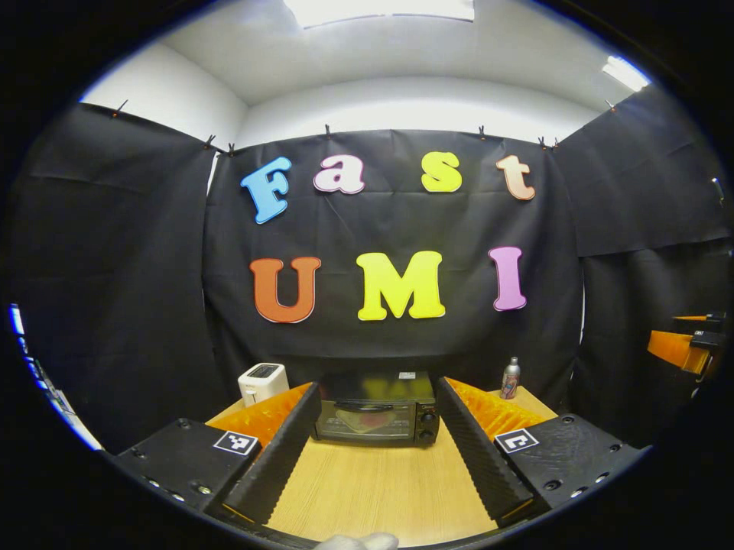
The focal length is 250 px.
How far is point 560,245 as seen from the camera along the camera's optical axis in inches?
32.41

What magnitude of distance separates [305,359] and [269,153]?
107.4 cm

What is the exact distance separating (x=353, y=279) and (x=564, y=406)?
1.256m

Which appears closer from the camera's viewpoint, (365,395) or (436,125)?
(365,395)

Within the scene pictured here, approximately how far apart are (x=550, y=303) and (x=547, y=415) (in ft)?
1.841

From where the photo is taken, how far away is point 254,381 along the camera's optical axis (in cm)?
63.1

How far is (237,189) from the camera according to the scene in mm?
980

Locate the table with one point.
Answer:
(383, 496)

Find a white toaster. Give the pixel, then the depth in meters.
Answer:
(262,381), 0.641 meters

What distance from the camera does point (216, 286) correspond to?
0.875 m

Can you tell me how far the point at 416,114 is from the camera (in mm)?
1016

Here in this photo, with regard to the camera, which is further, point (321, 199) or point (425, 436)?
point (321, 199)

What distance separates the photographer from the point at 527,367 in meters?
0.813

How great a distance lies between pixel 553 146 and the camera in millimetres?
820

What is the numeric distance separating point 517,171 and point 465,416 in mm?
1219

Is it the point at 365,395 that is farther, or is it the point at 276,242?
the point at 276,242

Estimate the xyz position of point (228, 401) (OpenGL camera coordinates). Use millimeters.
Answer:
(-646, -645, -845)

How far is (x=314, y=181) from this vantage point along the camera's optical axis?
37.85 inches

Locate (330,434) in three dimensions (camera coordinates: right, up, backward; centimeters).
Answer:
(-10.2, -46.1, -49.7)
